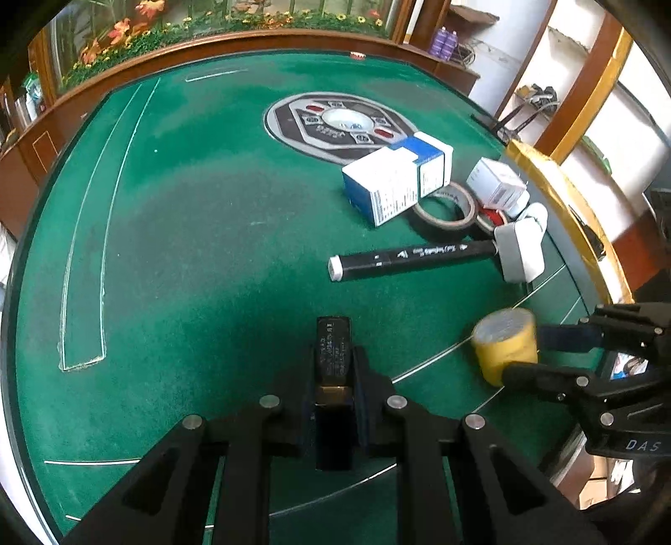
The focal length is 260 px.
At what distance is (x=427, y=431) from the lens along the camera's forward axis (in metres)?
0.06

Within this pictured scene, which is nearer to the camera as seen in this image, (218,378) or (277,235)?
(218,378)

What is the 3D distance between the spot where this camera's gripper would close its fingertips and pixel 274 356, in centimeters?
3.1

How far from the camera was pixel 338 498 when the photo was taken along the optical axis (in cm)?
9.9

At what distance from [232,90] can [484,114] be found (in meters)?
0.52

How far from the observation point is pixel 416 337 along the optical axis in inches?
5.89

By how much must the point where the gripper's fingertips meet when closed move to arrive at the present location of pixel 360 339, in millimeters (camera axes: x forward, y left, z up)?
(13, -16, 3)

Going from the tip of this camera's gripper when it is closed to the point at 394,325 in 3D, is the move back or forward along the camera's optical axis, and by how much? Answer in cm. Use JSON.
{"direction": "forward", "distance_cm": 2.0}

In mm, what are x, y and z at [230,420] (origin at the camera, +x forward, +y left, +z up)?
(71, 33, -45)

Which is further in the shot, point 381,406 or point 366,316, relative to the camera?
point 366,316

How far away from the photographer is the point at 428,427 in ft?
0.21

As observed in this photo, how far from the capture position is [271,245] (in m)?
0.16

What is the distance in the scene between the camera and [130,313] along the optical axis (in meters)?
0.12

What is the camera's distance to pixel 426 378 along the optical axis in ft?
0.45

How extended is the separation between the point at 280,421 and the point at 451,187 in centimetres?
20.3

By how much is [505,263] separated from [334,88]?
34.3cm

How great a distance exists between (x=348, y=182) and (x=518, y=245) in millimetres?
138

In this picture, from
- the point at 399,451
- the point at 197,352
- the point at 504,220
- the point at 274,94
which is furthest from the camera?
the point at 274,94

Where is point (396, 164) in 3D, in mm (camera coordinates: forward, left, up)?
(153, -42, 78)

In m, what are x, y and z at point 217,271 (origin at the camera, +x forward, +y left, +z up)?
(0.148, 0.071, 0.007)

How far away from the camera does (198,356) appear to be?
123mm

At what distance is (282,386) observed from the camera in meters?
0.09

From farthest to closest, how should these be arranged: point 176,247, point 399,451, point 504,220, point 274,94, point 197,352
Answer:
point 274,94 → point 504,220 → point 176,247 → point 197,352 → point 399,451

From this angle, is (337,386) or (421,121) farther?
(421,121)

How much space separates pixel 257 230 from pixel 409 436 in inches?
5.90

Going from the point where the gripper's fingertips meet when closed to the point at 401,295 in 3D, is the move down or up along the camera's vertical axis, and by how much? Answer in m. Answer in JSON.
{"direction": "up", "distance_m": 0.027}

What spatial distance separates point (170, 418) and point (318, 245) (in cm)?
14.0
